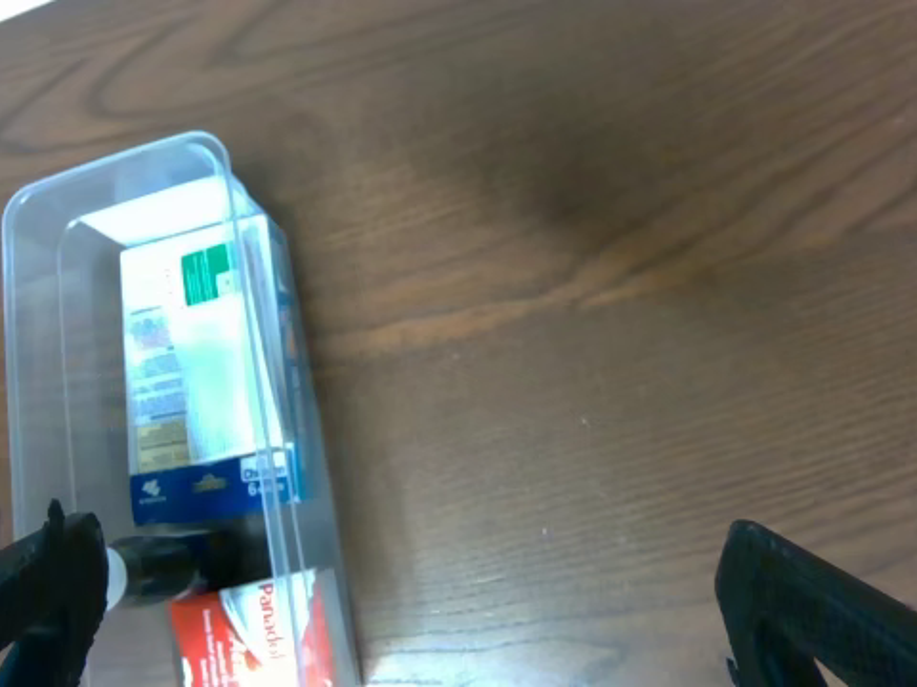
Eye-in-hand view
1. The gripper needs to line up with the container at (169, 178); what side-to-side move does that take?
0.134 meters to the left
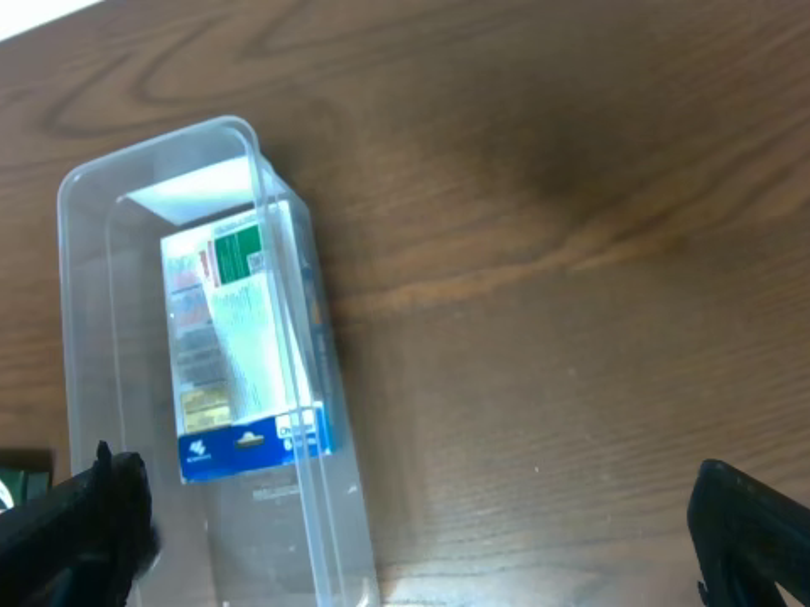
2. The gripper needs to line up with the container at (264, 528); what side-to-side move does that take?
0.104 meters to the left
